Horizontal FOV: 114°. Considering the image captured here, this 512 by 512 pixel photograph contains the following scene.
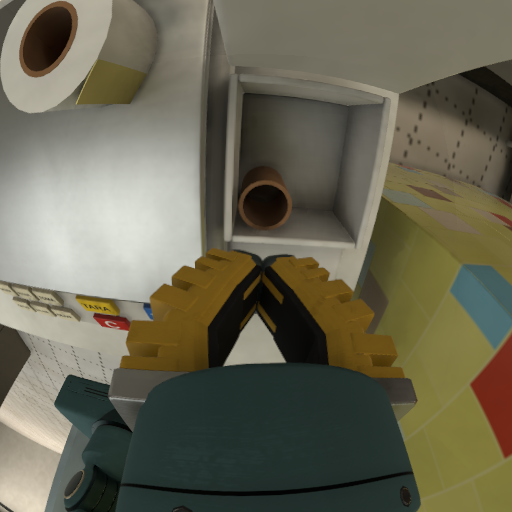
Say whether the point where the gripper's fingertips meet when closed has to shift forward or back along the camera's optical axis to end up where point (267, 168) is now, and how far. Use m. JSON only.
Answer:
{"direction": "forward", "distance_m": 0.102}

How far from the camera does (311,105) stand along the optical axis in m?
0.199

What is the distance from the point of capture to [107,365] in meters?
1.890

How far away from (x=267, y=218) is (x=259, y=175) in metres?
0.037

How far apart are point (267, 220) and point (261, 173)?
0.039 meters

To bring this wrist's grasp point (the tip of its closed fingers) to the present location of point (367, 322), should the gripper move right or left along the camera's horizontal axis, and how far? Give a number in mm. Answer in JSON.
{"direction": "right", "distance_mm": 39}

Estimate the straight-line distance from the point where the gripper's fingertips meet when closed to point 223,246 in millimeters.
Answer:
113

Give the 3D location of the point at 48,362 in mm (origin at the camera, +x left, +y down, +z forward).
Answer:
(2266, 1163, 1990)

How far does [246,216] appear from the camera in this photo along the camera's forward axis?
0.641 ft

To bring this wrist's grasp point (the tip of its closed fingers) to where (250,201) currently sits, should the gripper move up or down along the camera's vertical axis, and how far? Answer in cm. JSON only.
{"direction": "up", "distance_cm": 6.7}

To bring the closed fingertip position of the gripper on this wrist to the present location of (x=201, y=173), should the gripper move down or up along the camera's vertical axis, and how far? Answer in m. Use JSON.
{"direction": "up", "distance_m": 0.069}

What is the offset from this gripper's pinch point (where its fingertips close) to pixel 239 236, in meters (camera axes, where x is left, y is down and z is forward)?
(0.014, -0.031, 0.073)

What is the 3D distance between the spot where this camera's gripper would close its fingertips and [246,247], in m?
0.114

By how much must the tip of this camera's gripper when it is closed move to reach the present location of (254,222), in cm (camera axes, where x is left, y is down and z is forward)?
(0.3, -4.3, 8.3)

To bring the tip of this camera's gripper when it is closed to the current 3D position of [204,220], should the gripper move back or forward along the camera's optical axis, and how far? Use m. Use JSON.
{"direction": "forward", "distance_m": 0.056}

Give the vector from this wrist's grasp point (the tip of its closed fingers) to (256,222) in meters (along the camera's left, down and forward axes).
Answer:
(0.001, -0.043, 0.084)

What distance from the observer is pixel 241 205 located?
189mm

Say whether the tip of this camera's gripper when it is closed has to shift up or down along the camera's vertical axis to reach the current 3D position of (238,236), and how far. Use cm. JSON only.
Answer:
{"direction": "up", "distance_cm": 3.1}

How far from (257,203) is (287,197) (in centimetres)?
6.2

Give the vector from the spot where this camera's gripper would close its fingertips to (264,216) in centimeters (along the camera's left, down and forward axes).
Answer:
(-0.6, -5.0, 9.9)
